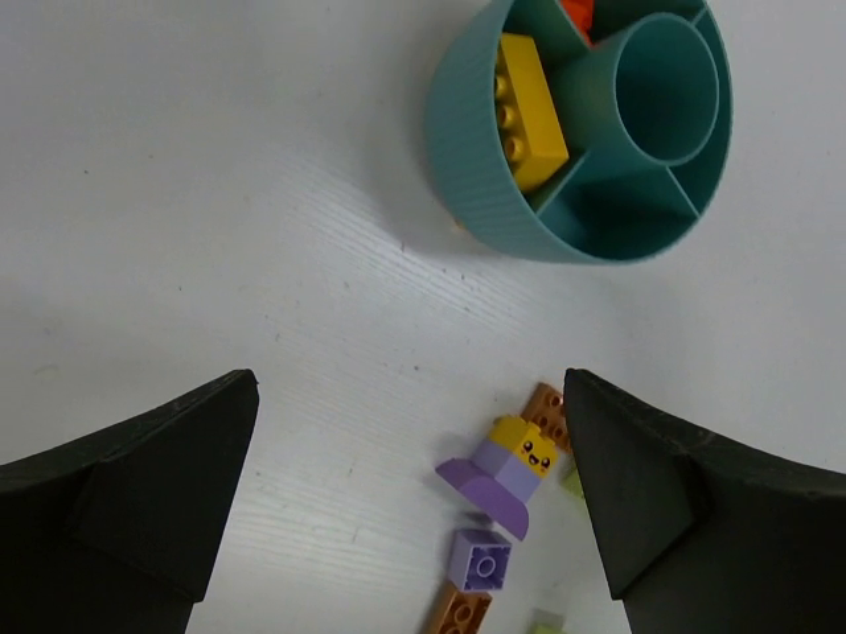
Find the true width of the purple brick located at (480, 551). Use millimeters.
=> approximately 38 millimetres
Please report the distance between the lens and the round teal plastic dish. Use millimeters.
=> approximately 261 millimetres
Now determine: the purple brick located at (480, 551) or the yellow lego located at (526, 119), which is farther from the camera?
=> the purple brick
